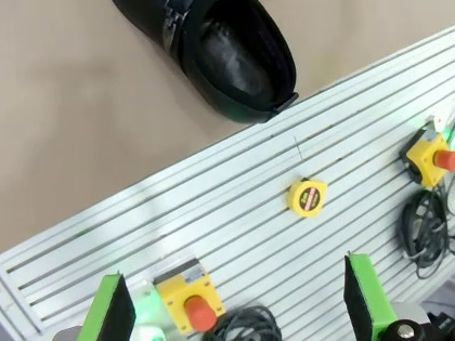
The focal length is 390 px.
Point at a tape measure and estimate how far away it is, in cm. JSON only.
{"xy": [307, 197], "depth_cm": 60.6}
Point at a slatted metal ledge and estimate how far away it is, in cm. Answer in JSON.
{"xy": [242, 211], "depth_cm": 59.4}
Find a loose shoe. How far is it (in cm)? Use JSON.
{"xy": [199, 17], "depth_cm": 28.5}
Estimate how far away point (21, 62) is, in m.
0.32
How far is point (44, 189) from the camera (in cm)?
35.0
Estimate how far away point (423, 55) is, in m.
0.67
